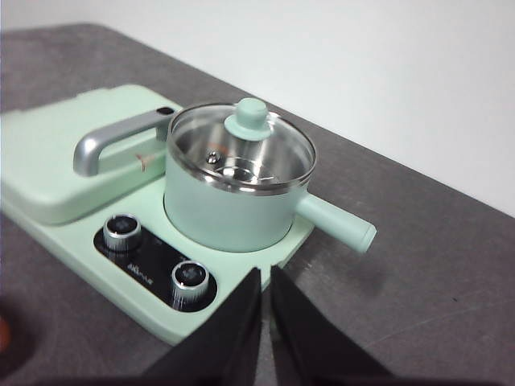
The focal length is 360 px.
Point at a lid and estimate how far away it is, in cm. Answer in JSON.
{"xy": [242, 149], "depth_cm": 41.3}
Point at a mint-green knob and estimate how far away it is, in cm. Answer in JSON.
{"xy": [247, 125], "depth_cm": 36.2}
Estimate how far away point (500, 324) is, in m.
0.455
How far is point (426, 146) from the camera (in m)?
0.694
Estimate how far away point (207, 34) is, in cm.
83.0
